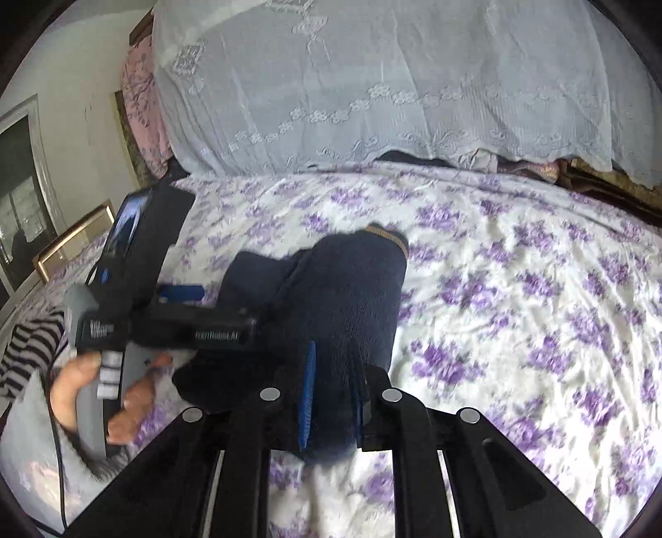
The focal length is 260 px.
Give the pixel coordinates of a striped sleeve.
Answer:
(29, 352)

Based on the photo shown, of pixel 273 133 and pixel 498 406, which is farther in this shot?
pixel 273 133

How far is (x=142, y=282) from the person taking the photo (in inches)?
4.76

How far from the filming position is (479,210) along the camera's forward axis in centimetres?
33.7

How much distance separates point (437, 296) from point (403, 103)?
1.572 feet

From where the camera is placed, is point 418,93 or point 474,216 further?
point 418,93

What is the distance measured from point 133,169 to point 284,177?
1390 millimetres

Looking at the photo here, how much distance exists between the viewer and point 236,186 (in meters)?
0.64

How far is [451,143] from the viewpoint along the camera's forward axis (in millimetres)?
461

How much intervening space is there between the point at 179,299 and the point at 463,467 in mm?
266

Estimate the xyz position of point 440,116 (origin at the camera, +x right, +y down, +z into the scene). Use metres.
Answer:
(0.239, -0.368, 0.442)

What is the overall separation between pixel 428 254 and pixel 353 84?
1.542 feet

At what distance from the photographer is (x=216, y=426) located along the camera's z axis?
6.6cm

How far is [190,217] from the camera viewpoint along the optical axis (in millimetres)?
580

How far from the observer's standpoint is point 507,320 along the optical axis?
19.9 cm

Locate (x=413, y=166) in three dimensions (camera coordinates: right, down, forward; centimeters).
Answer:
(16.0, -22.9, 45.4)

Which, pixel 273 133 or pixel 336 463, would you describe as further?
pixel 273 133

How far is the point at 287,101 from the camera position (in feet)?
1.82
